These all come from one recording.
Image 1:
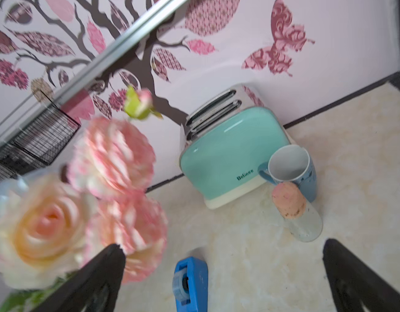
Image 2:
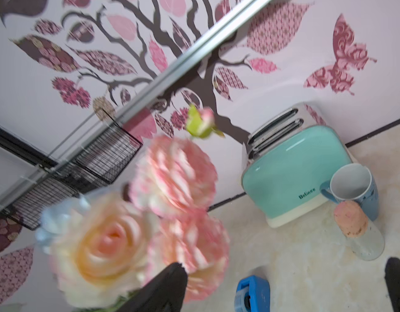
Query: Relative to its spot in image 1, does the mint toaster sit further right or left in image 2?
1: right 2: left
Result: 1: right
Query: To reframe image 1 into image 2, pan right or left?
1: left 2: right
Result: 1: left
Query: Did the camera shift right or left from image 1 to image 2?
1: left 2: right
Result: 1: left
